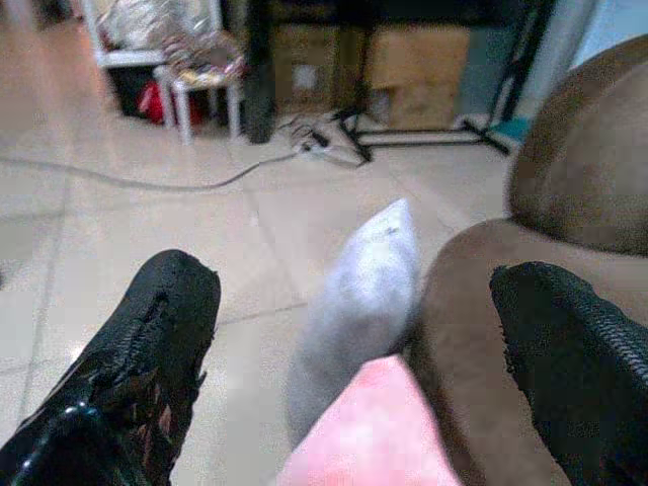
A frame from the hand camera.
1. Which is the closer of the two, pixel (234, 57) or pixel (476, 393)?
pixel (476, 393)
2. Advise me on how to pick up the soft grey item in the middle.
Pinch it gently across its narrow upper part and lift it slowly, keeping clear of the brown seat beside it.
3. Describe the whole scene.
A gripper with black fingers is over a shiny, pale tiled floor, with a soft grey item and some pink material in front of it and a padded brown seat on the right. Farther back, a cable runs across the floor near a small white stool, a black metal frame and some brown boxes or panels. The picture is somewhat blurry.
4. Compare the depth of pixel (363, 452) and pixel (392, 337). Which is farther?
pixel (392, 337)
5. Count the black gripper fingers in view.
Two
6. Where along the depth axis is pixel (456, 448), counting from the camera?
14.8 inches
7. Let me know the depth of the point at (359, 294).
18.9 inches
